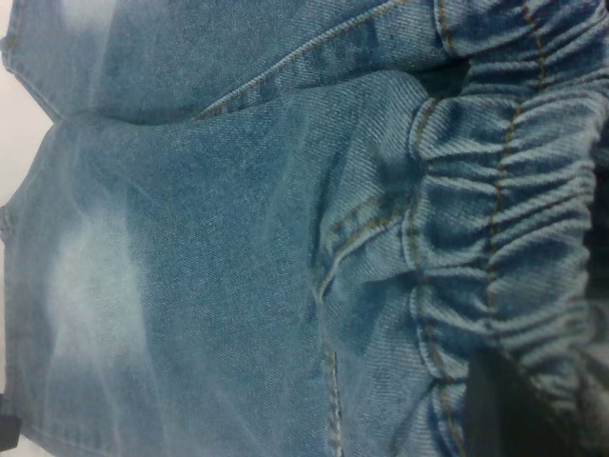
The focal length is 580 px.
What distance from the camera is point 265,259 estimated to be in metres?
0.25

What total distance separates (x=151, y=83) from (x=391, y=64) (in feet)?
0.58

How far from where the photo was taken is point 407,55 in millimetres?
196

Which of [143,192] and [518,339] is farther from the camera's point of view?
[143,192]

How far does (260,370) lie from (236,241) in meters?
0.06

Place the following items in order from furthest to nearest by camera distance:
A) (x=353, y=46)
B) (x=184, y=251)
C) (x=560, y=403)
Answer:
(x=184, y=251), (x=353, y=46), (x=560, y=403)

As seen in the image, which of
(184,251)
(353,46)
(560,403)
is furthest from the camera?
(184,251)

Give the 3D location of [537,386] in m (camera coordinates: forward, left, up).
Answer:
(0.116, -0.047, -0.030)

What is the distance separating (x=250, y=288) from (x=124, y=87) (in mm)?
167

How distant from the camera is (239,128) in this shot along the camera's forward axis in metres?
0.26

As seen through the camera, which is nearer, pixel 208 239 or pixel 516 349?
pixel 516 349

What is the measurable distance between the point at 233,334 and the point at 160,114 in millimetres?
138

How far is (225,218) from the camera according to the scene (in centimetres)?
27.3

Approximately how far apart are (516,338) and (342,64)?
0.13 meters

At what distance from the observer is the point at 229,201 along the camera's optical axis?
0.880ft

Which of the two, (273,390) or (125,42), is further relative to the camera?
(125,42)

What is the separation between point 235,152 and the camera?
0.26 m

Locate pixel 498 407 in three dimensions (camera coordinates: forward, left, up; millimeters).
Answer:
(97, -33, -29)

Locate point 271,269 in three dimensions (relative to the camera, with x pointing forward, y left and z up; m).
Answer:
(0.249, 0.012, -0.016)

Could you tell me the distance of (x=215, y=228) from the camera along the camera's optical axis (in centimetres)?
27.8

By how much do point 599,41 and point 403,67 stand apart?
62mm

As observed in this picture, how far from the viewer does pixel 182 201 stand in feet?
0.96

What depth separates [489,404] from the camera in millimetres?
98
